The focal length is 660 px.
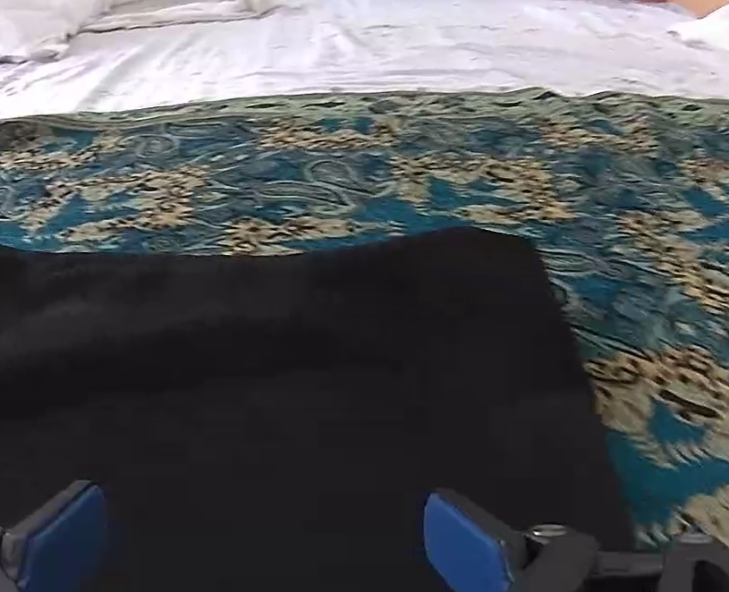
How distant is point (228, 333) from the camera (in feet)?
0.831

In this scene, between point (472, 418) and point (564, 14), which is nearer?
point (472, 418)

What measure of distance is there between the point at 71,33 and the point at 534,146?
0.972m

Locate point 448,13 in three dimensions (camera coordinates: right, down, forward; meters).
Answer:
(0.166, -0.514, 1.144)

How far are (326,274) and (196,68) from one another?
0.587 m

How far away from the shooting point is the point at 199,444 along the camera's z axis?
20.6 cm

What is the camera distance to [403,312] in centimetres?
27.6

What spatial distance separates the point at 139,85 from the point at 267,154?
1.108ft

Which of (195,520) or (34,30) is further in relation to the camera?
(34,30)

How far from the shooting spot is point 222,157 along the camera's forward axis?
466mm

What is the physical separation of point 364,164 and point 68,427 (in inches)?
11.70

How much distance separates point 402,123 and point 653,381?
1.131ft

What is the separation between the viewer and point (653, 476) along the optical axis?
0.205m

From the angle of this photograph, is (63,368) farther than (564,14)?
No

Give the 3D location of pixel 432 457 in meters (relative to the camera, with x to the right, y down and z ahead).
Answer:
(0.022, 0.050, 0.206)

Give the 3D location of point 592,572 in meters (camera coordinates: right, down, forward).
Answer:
(0.032, 0.037, 0.082)

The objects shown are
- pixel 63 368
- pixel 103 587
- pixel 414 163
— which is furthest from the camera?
pixel 414 163

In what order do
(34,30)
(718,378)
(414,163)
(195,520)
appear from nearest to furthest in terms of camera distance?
(195,520)
(718,378)
(414,163)
(34,30)

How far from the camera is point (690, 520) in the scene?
0.188m

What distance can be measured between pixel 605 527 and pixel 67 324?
0.692ft

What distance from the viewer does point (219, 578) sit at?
0.166m

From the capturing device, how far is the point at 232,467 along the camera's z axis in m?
0.200

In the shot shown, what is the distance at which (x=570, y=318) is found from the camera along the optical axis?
0.945ft
